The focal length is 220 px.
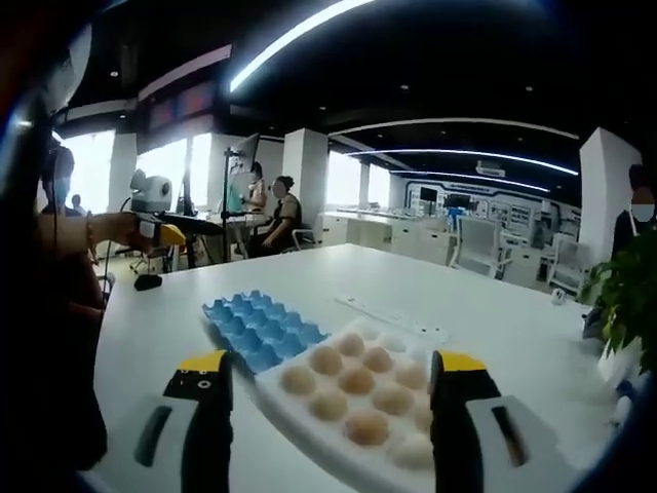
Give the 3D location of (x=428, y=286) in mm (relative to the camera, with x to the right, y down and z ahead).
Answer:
(318, 110, 646)

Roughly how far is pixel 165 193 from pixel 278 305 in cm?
30.7

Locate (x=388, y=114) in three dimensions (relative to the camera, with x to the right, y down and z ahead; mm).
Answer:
(1041, -2502, 3232)

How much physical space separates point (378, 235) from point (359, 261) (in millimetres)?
3178

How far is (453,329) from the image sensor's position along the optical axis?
0.393 meters

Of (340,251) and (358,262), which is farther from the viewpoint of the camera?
(340,251)

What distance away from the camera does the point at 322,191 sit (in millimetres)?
4743

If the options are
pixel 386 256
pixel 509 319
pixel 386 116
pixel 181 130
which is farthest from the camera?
pixel 386 116

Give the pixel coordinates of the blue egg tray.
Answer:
[250,319]

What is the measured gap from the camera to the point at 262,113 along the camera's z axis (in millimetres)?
3378

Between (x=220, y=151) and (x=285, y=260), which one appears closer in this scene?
(x=285, y=260)

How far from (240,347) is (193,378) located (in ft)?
0.805

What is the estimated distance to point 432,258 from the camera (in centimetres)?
241.5

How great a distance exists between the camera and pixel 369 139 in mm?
4914

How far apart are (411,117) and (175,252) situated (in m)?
4.129

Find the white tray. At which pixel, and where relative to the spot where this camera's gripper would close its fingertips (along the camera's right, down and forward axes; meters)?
(318,435), offset (-0.023, 0.124, 0.025)

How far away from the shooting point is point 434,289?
2.042 feet

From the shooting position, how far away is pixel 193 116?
1.809ft

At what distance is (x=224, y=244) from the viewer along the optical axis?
1846 millimetres
